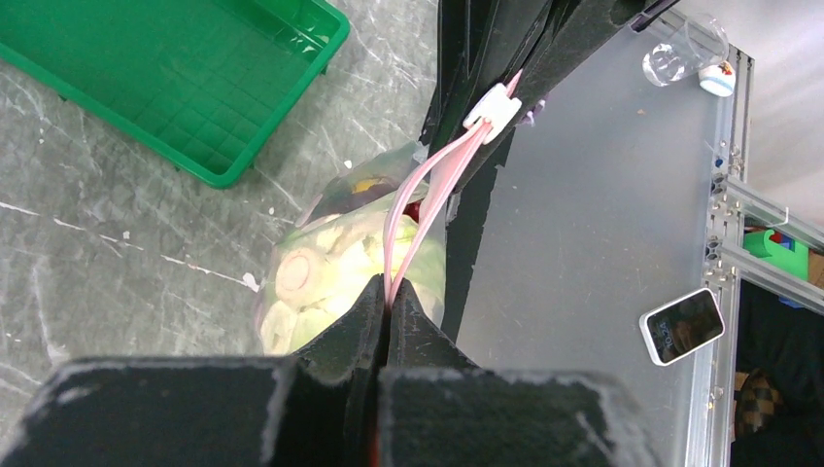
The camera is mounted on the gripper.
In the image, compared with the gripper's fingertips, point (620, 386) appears lower.
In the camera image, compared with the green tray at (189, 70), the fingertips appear lower.
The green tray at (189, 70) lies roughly 44.9 centimeters from the fingertips.
